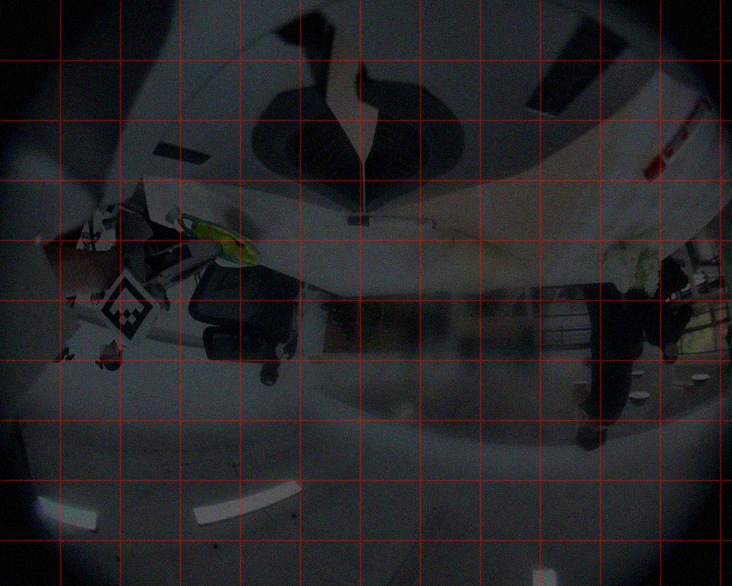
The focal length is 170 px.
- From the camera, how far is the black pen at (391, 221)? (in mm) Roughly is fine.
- 263 mm
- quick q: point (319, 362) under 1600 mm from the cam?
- no
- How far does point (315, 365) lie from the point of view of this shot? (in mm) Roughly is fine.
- 3810 mm
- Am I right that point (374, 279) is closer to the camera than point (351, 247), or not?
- no
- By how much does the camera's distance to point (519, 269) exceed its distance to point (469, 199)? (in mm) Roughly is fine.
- 114 mm
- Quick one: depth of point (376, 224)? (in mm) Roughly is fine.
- 271 mm
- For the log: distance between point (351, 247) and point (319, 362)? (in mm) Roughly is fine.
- 4132 mm
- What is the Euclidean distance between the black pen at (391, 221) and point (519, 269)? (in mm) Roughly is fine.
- 316 mm
